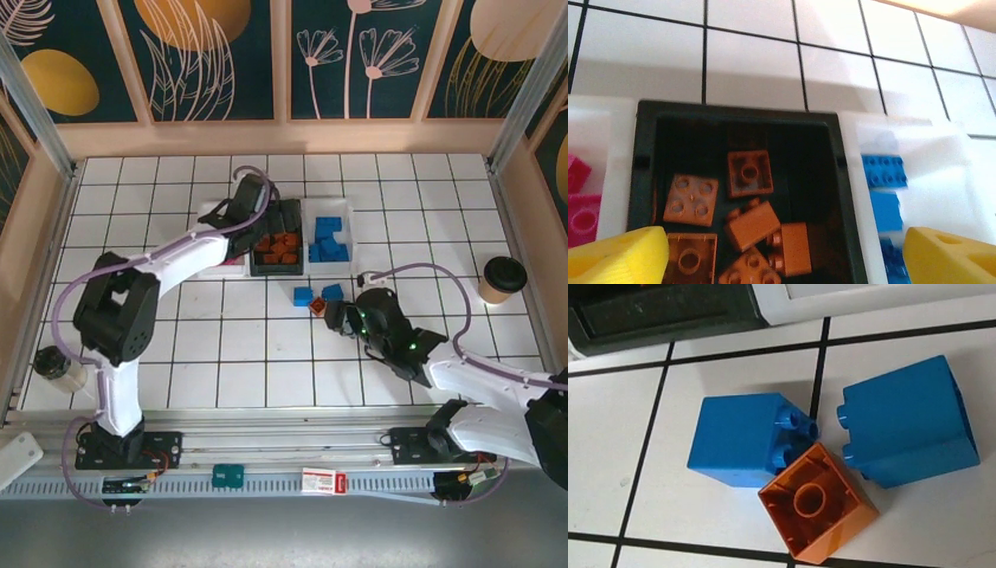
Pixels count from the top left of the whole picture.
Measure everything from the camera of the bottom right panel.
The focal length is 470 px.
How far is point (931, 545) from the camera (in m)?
0.170
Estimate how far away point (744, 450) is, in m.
0.181
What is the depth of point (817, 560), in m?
0.178
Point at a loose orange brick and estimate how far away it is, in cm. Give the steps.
Pixel: (815, 502)
Edge pixels: (786, 469), (844, 543)
Size in pixels = √((844 − 786)² + (543 − 469)²) = 94 px
True size ≈ 3.5 cm
Distance from the camera = focal length × true size ÷ size in pixels = 470 × 3.5 ÷ 94 = 17.5 cm
